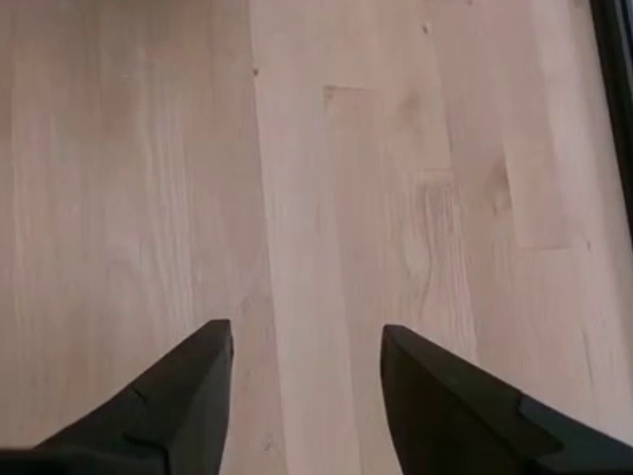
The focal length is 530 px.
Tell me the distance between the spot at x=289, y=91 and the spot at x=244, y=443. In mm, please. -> About 218 mm apart.
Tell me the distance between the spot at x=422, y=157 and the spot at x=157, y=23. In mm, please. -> About 194 mm apart.
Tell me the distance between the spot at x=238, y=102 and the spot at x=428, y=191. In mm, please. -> About 143 mm apart.
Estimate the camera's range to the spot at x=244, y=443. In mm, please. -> 288 mm.
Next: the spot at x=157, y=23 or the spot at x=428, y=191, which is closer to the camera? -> The spot at x=157, y=23 is the nearer one.
